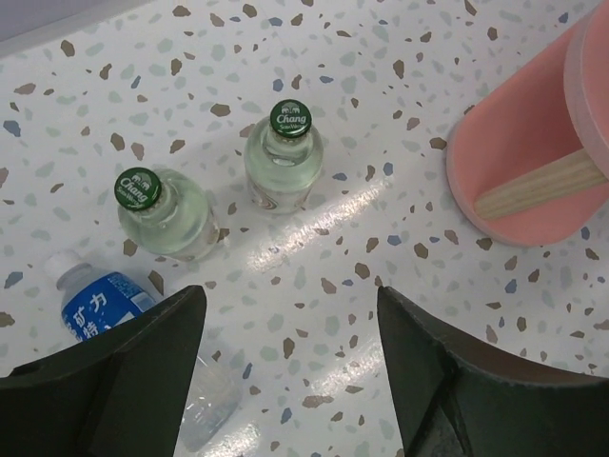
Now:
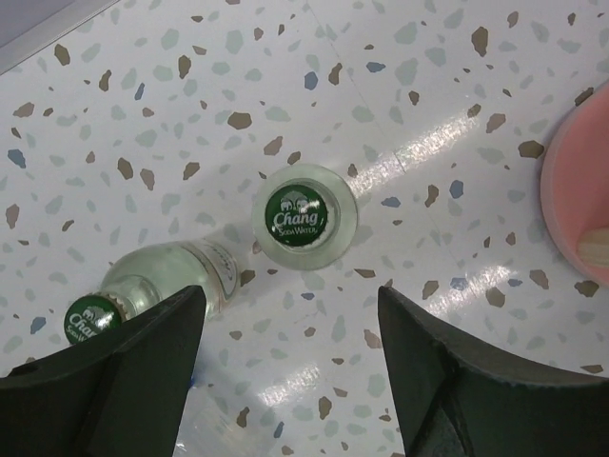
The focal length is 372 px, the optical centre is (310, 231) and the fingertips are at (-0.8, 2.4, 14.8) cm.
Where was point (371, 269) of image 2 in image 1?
[326, 229]
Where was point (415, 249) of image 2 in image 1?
[359, 213]
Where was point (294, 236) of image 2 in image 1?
[291, 130]
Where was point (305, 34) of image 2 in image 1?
[274, 53]
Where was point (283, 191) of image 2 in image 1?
[282, 103]
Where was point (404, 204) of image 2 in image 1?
[350, 178]
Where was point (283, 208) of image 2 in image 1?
[283, 111]
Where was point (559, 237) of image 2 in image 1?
[462, 200]
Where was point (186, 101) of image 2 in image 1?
[176, 92]
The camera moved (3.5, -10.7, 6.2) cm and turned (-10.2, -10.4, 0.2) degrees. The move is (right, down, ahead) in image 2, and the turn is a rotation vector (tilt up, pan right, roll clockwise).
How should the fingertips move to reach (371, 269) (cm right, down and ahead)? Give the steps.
In image 1: (326, 229)
Lens distortion: small
With the camera's turn undone = (326, 229) rotated by (10.2, 10.4, -0.2) degrees = (396, 161)
Parallax in y = 161 - 269 = -108 px
Pixels from centre = 161 - 231 = -70 px
Depth = (focal length · move down - pixels from centre · move ahead) / parallax = (372 · (-10.7) - (-70) · 6.2) / (-108) = (-3980.4 - (-434)) / (-108) = -3546.4 / (-108) = 32.8 cm
Right of the camera = (x - centre x) · depth / focal length = (371 - 310) · 32.8 / 372 = 5.4 cm
Down from the camera = (y - centre y) · depth / focal length = (269 - 231) · 32.8 / 372 = 3.4 cm
Offset = (right, down, depth) - fingertips = (5.4, 3.4, 32.8) - (-0.8, 2.4, 14.8) = (6.2, 1.0, 18.0) cm
Would closing now pinch that exact spot? no
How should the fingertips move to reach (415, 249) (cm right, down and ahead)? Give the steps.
In image 1: (359, 213)
Lens distortion: small
With the camera's turn undone = (359, 213) rotated by (10.2, 10.4, -0.2) degrees = (432, 143)
Parallax in y = 143 - 249 = -106 px
Pixels from centre = 143 - 231 = -88 px
Depth = (focal length · move down - pixels from centre · move ahead) / parallax = (372 · (-10.7) - (-88) · 6.2) / (-106) = (-3980.4 - (-545.6)) / (-106) = -3434.8 / (-106) = 32.4 cm
Right of the camera = (x - centre x) · depth / focal length = (415 - 310) · 32.4 / 372 = 9.1 cm
Down from the camera = (y - centre y) · depth / focal length = (249 - 231) · 32.4 / 372 = 1.6 cm
Offset = (right, down, depth) - fingertips = (9.1, 1.6, 32.4) - (-0.8, 2.4, 14.8) = (9.9, -0.8, 17.6) cm
Would closing now pinch that exact spot? no
